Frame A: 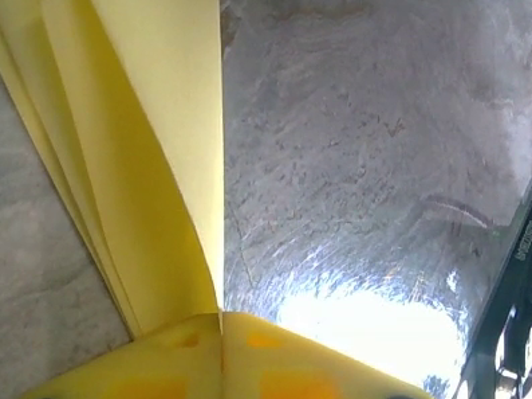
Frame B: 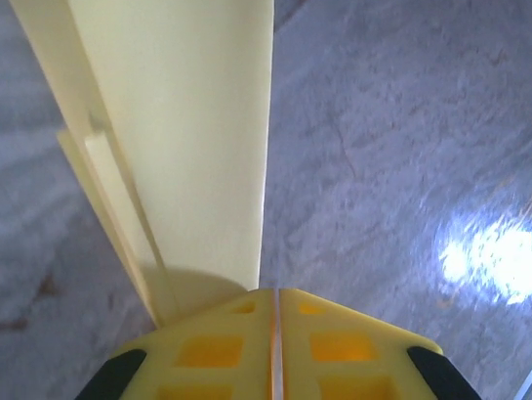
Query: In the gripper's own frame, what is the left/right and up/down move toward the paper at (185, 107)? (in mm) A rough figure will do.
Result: 18 mm left, 50 mm up
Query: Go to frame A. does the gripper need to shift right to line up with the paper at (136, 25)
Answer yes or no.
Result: no
